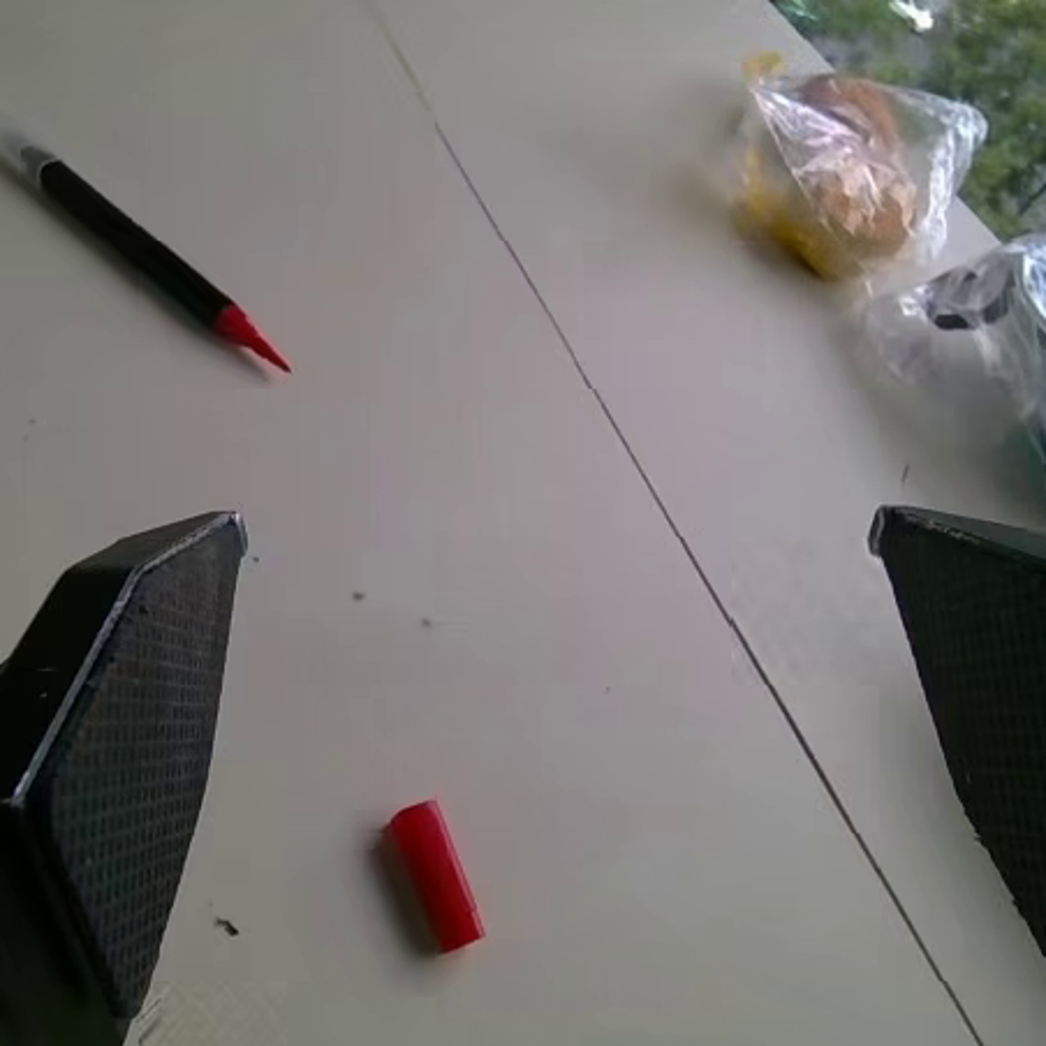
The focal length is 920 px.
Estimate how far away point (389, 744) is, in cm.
21.9
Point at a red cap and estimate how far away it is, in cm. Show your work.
Pixel: (417, 829)
Edges: (407, 807), (468, 942)
Apparent span = √((468 − 407)² + (942 − 807)²) = 148 px
Real span ≈ 3.1 cm
Distance = focal length × real span / apparent span = 920 × 3.1 / 148 = 19.3 cm
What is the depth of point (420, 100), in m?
0.432
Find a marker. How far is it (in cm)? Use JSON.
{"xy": [216, 313], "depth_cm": 28.6}
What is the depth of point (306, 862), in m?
0.195
